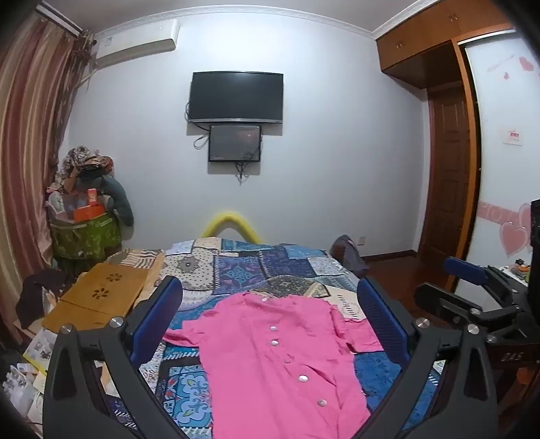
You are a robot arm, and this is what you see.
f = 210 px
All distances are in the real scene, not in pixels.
### what is distance between point (177,241) and point (215,190)
0.6 metres

### Let me know the depth of point (177,241).
1.7 metres

### For the log: distance between point (314,130) and point (351,166)?
0.5 metres

### For this image, determine the depth of point (365,153).
1.8 metres

### Range to point (351,166)?
1.8 metres

### What's the distance to point (215,190) from the camera position?
1.6 metres

### Distance, point (365,153) to point (336,64)?
0.9 metres

### Along the viewing direction, how far away is point (310,98)?
1.6 metres

